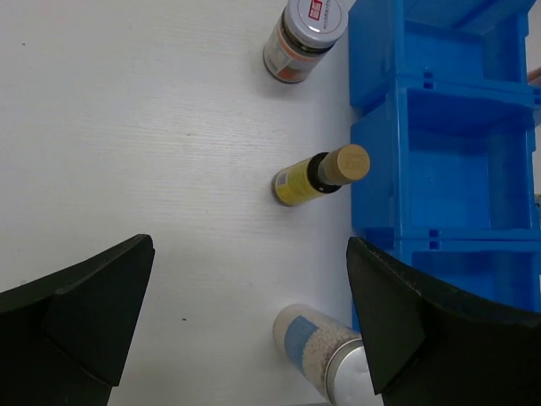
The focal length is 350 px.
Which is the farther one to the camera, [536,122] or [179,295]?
[536,122]

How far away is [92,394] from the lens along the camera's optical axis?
0.10m

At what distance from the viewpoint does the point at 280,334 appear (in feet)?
1.19

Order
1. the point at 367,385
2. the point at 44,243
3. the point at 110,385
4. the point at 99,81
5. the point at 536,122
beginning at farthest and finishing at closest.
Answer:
the point at 536,122, the point at 99,81, the point at 44,243, the point at 367,385, the point at 110,385

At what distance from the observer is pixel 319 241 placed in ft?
1.35

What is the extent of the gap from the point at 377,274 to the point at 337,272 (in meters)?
0.32

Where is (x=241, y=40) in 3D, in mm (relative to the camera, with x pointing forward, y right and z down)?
(407, -34, -190)

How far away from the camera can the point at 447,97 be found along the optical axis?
0.35 m

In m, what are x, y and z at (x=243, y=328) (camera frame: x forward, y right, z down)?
(0.380, -0.030, 0.138)

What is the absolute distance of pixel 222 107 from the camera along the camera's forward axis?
1.294 ft

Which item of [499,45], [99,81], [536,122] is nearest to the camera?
[99,81]

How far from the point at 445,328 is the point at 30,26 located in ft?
1.46

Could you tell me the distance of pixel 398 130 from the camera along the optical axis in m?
0.33

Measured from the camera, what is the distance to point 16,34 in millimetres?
342

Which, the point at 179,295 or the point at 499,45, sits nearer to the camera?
the point at 179,295

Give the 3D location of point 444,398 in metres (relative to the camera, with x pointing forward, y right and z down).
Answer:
(0.073, 0.036, 0.041)

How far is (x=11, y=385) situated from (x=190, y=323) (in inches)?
12.32

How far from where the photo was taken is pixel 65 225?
0.34 m

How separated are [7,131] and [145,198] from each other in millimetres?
147

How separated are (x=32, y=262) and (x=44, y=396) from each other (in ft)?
1.02

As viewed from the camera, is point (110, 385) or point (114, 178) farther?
point (114, 178)

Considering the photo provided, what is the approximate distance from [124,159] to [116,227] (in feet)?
0.23

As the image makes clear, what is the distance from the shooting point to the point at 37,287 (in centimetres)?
8.7
